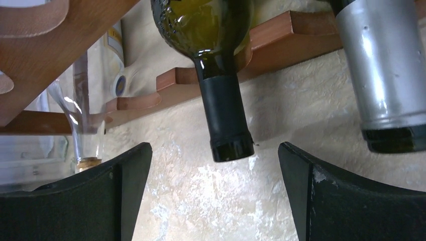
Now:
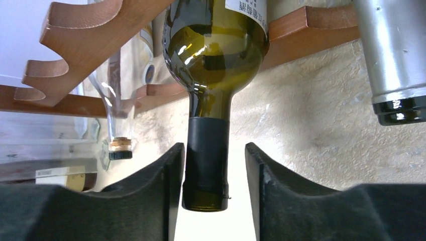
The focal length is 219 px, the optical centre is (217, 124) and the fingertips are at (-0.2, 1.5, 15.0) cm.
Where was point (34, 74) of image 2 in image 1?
out of view
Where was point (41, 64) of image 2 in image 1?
out of view
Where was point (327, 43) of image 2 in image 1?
[312, 51]
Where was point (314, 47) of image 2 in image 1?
[299, 55]
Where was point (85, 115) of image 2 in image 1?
[49, 133]
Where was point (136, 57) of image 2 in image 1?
[106, 67]
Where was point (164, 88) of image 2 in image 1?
[137, 101]
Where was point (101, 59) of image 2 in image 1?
[55, 72]
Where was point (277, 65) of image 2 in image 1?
[258, 75]
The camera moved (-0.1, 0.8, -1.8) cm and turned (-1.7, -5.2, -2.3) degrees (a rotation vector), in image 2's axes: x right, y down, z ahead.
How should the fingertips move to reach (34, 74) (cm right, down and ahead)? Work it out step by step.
Match in image 1: out of view, so can't triangulate
Estimated depth ~ 18.1 cm
Right of the camera ~ -15.3 cm
Down from the camera ~ -4.2 cm
Offset = (right, down, depth) - fingertips = (-15.3, -4.2, 18.1) - (-0.2, 1.5, 15.0) = (-15.1, -5.7, 3.1) cm
Between the fingers? no
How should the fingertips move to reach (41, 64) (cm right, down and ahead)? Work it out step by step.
Match in image 1: out of view, so can't triangulate
Estimated depth ~ 18.3 cm
Right of the camera ~ -14.9 cm
Down from the camera ~ -5.1 cm
Offset = (right, down, depth) - fingertips = (-14.9, -5.1, 18.3) - (-0.2, 1.5, 15.0) = (-14.7, -6.6, 3.3) cm
Between the fingers? no
